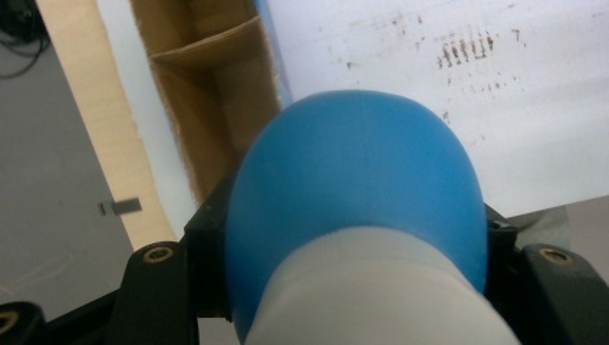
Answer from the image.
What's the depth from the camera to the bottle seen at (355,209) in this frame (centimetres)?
6.6 cm

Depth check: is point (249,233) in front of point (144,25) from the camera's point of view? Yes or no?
yes

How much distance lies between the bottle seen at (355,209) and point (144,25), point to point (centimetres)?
27.1 cm

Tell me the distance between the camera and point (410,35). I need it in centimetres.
39.6 cm

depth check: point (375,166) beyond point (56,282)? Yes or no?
no

